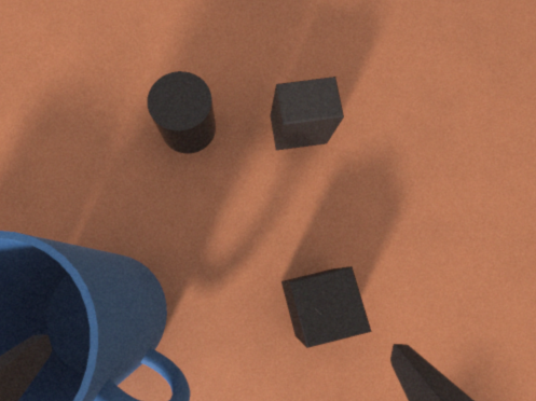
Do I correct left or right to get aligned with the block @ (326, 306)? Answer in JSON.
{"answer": "right"}
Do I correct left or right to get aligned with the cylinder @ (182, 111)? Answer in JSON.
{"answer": "left"}
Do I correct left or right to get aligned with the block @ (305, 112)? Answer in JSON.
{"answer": "right"}
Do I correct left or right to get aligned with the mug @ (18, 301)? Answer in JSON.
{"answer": "left"}
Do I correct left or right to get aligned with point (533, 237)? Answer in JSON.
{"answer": "right"}
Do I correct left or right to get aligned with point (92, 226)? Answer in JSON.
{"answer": "left"}
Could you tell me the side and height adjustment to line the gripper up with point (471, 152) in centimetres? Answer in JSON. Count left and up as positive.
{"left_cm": -18.5, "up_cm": 4.4}
